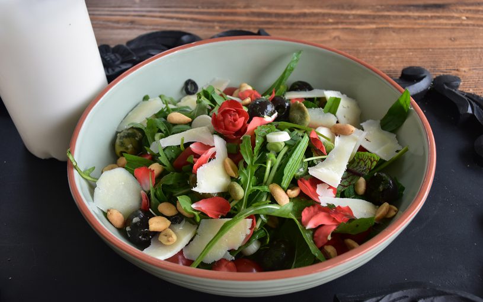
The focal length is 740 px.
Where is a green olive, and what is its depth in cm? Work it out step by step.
Pixel: (128, 142)
Edge pixels: (115, 151), (141, 133)
Size in the image = sqrt((141 - 115)^2 + (151 - 133)^2) = 32 px
Real size: about 2.2 cm
Depth = focal length * real size / size in the image = 740 * 2.2 / 32 = 50.9 cm
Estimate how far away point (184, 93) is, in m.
0.570
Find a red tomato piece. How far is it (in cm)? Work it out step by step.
Pixel: (247, 266)
Edge pixels: (233, 261), (262, 270)
Size in the image = sqrt((262 - 233)^2 + (270 - 261)^2) = 30 px
Real size: about 1.9 cm
Depth = focal length * real size / size in the image = 740 * 1.9 / 30 = 46.9 cm
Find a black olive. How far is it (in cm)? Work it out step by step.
Pixel: (139, 228)
Edge pixels: (138, 209), (141, 248)
Size in the image = sqrt((141 - 138)^2 + (248 - 209)^2) = 39 px
Real size: about 2.4 cm
Depth = focal length * real size / size in the image = 740 * 2.4 / 39 = 45.5 cm
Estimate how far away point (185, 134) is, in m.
0.486
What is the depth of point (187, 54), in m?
0.554
